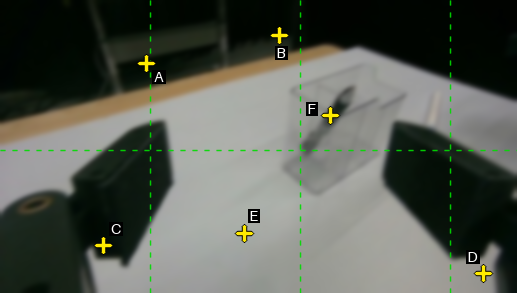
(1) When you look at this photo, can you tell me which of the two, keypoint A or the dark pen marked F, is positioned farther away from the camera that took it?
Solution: In this photo, of keypoint A and the dark pen marked F, the more distant one is keypoint A.
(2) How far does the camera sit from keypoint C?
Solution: From where the picture was taken, keypoint C is about 6.9 centimeters away.
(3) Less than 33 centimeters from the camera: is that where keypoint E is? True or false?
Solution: True
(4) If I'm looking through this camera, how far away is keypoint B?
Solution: Keypoint B has a depth from the camera of 286.0 centimeters.
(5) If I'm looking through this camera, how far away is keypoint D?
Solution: The photo places keypoint D at a depth of 22.8 centimeters.
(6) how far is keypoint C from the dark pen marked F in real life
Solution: Straight-line distance, the dark pen marked F to keypoint C: 19.7 centimeters.
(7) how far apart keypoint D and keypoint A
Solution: The direct distance between keypoint D and keypoint A works out to 241.1 centimeters.
